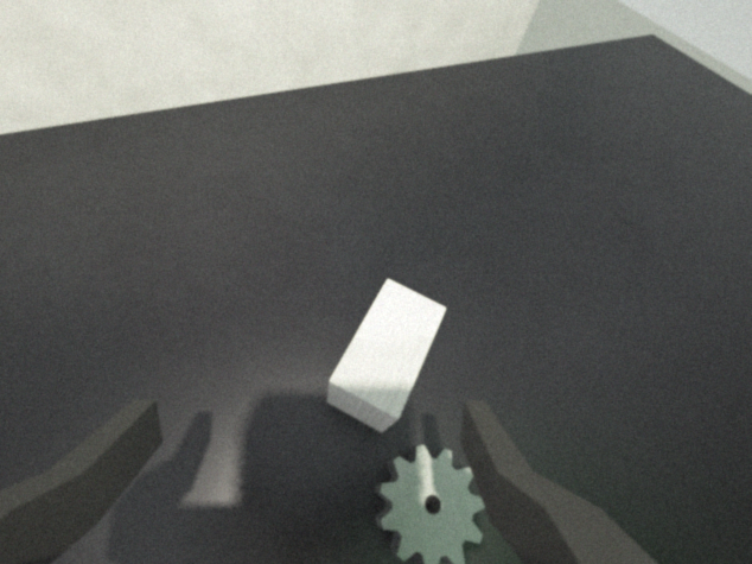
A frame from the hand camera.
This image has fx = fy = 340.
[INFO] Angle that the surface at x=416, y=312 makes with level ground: 0 degrees
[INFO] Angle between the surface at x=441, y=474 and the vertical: 90 degrees
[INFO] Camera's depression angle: 57 degrees
